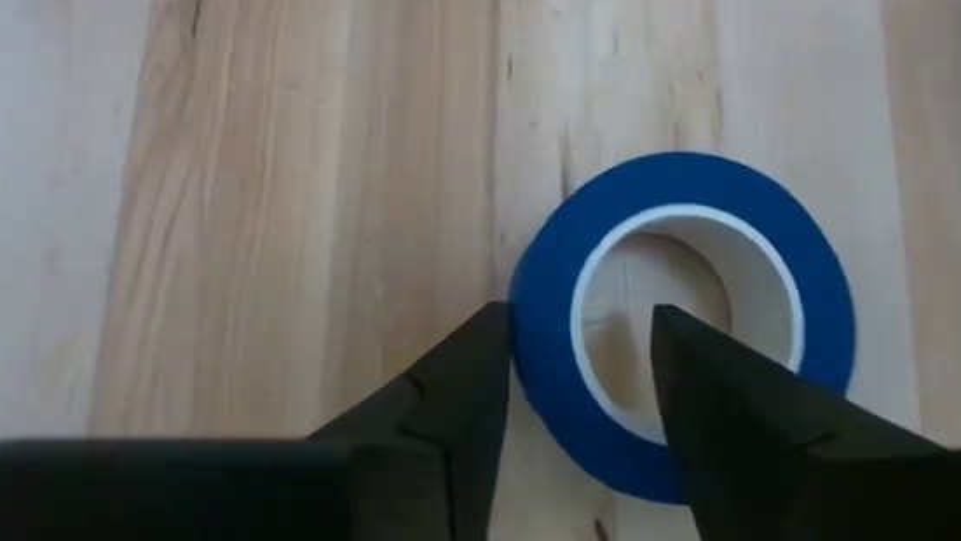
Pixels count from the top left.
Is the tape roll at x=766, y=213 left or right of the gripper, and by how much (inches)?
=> right: 1.3
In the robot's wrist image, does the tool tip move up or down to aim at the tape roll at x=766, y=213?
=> up
